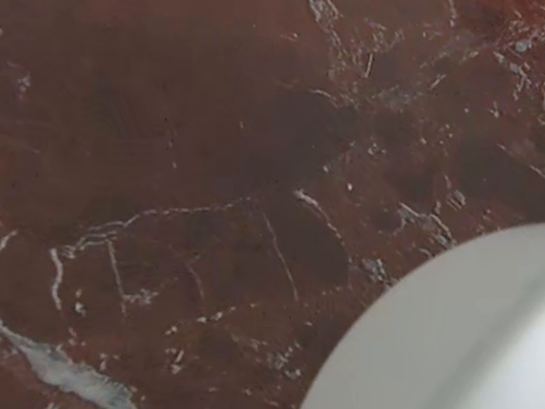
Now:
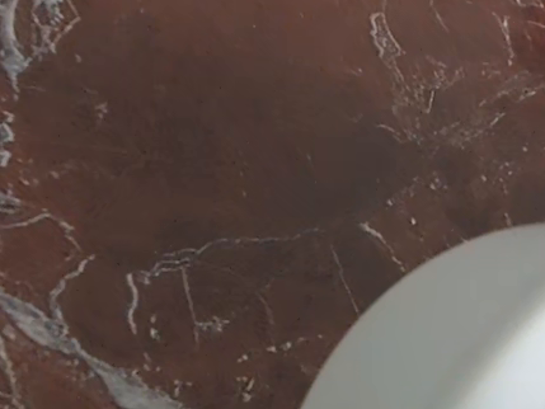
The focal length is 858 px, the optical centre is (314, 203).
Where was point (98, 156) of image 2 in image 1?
[20, 131]
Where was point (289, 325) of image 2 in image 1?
[219, 295]
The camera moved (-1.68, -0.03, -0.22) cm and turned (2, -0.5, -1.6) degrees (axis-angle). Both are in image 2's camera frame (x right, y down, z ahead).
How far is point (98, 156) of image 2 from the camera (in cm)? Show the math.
Match in image 1: (20, 131)
Lens distortion: small
Without the rotation = (20, 131) rotated by (-2, 0.5, 1.6) degrees = (31, 153)
Shift in x = 31 - 98 = -67 px
Pixels from centre = 31 - 314 = -283 px
Depth = (focal length * move right - pixels from centre * move ahead) / shift = (858 * (-1.68) - (-283) * (-0.22)) / (-67) = (-1441.44 - 62.26) / (-67) = -1503.7 / (-67) = 22.4 cm
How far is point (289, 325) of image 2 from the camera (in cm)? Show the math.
Match in image 1: (219, 295)
Lens distortion: small, but non-square pixels can throw off triangulation
Estimated depth: about 22.5 cm
